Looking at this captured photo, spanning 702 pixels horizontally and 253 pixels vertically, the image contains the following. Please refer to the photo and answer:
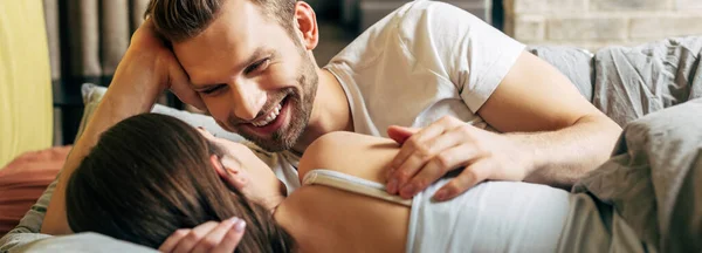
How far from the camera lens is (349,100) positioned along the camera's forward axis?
1650 mm

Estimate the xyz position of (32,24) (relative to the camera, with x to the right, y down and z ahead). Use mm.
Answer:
(-876, -281, 2279)

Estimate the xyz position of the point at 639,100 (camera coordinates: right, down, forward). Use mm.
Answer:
(602, -55, 1732)

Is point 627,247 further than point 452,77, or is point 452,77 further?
point 452,77

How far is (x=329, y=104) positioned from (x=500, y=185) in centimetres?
60

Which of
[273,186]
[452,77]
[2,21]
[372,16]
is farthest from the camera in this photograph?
[372,16]

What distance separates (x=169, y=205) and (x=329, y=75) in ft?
2.35

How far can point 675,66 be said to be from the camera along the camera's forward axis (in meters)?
1.76

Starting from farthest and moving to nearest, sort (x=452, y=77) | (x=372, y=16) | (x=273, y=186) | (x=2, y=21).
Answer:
(x=372, y=16) > (x=2, y=21) > (x=452, y=77) > (x=273, y=186)

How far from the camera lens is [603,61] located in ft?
5.93

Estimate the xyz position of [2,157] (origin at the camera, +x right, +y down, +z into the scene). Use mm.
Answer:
(-844, 75, 2012)

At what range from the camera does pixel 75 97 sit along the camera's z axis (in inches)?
102

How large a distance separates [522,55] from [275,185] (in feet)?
1.91

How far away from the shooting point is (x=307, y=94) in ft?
5.10

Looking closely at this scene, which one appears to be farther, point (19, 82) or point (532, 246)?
point (19, 82)

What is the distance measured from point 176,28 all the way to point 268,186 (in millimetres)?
392

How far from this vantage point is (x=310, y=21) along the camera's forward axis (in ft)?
5.49

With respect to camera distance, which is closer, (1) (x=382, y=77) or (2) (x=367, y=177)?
(2) (x=367, y=177)

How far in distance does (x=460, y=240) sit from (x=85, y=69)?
6.75ft

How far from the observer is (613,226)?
104 cm

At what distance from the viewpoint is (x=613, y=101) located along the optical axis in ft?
5.73

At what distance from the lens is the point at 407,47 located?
1.60m

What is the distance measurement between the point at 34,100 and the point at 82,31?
1.75 feet
